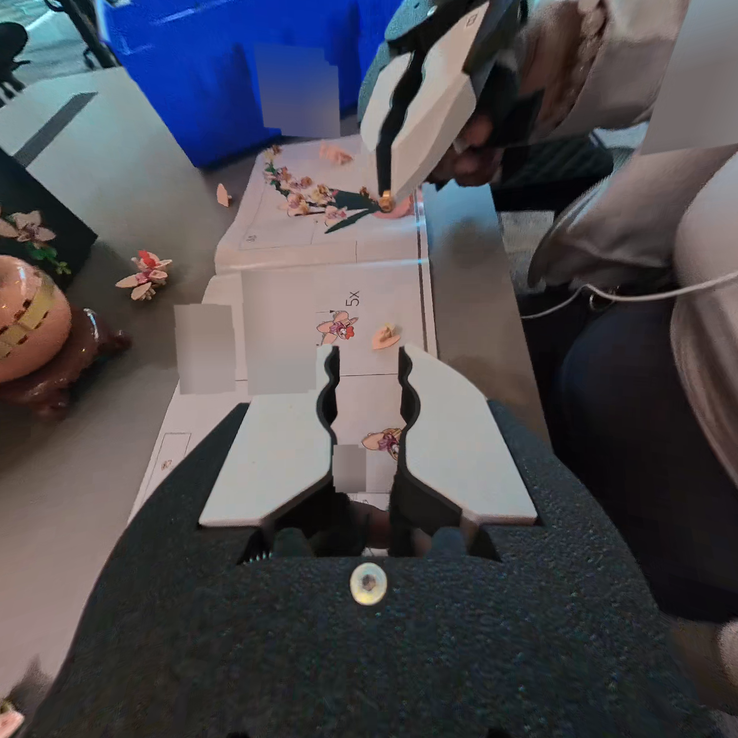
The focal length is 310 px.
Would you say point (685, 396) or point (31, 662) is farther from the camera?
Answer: point (685, 396)
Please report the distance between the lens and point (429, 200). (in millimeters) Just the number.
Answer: 270
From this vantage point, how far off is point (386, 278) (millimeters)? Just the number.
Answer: 233
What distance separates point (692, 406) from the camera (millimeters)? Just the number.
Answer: 194
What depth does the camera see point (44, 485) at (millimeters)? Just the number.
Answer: 191
